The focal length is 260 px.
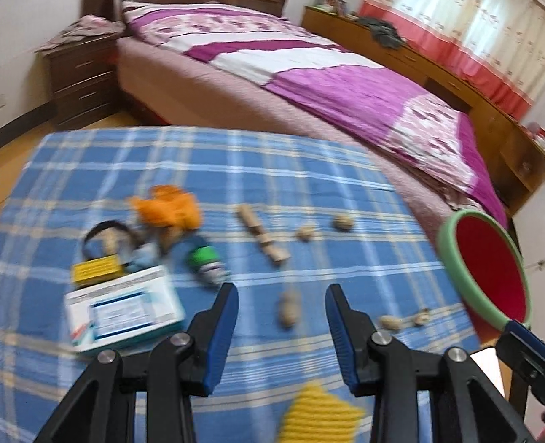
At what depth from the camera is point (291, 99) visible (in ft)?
2.46

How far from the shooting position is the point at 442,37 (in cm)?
193.2

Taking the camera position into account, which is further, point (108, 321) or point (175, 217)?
point (175, 217)

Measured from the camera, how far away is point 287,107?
28.99 inches

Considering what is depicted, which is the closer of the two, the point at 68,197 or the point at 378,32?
the point at 68,197

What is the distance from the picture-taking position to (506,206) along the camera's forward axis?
1.70 meters

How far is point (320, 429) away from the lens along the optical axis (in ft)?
0.46

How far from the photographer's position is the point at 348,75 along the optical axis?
109.3cm

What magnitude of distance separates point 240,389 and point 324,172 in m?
0.30

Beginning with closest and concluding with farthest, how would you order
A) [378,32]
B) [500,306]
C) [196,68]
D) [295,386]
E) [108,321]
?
[108,321]
[295,386]
[500,306]
[196,68]
[378,32]

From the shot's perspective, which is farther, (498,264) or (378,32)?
(378,32)

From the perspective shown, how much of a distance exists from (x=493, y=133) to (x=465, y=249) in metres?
2.49

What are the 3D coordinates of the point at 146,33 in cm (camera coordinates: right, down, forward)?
(-68.9, -99.8, 99.3)

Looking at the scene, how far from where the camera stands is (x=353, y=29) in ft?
7.47

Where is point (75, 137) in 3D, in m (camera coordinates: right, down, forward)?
(-0.291, -0.123, 0.284)

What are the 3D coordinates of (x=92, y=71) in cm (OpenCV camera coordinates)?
(-98.1, -80.2, 96.0)

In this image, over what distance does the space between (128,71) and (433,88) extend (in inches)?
110.60

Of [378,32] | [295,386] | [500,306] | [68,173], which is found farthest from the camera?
[378,32]

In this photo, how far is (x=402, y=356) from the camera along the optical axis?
64 millimetres

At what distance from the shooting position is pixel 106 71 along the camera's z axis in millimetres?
1040

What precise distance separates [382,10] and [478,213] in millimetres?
3239

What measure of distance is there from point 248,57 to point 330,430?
1.11m

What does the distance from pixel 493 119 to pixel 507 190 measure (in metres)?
0.74
